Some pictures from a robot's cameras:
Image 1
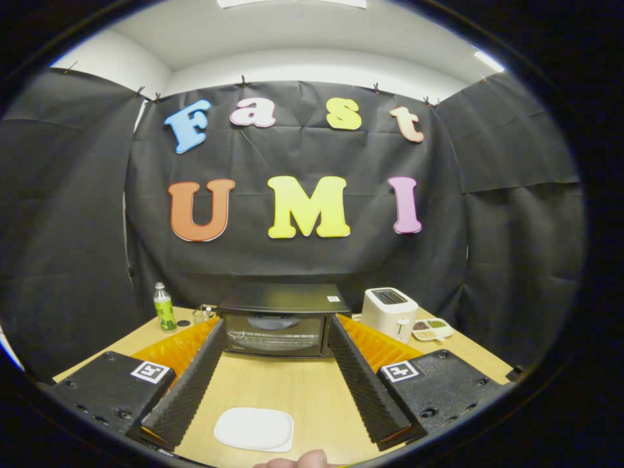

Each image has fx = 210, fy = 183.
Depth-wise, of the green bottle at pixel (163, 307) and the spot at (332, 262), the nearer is the green bottle at pixel (163, 307).
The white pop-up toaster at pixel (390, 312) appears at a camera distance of 49.4 centimetres.
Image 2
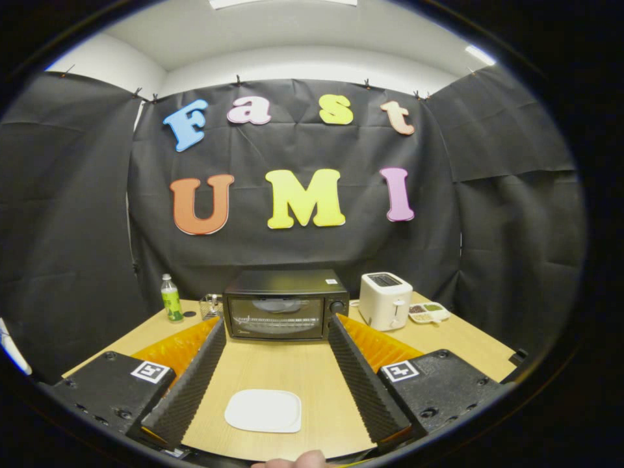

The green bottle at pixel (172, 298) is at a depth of 57.5 centimetres.
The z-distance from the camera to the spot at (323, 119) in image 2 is 97.0 centimetres.
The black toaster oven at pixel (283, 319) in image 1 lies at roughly 45.3 centimetres from the camera.
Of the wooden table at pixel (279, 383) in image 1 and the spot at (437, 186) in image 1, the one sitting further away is the spot at (437, 186) in image 1.
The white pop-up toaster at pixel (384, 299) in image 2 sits 55.2 centimetres from the camera.
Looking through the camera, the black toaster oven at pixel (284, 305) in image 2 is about 49.5 centimetres away.
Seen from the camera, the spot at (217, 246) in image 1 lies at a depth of 82.6 centimetres.
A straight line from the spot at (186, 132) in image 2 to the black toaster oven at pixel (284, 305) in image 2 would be 107.7 centimetres long.
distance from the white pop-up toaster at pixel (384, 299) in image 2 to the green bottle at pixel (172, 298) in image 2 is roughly 67.7 centimetres
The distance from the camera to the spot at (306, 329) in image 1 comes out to 46.5 centimetres.
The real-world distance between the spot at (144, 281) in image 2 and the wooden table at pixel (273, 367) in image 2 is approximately 88.9 centimetres.
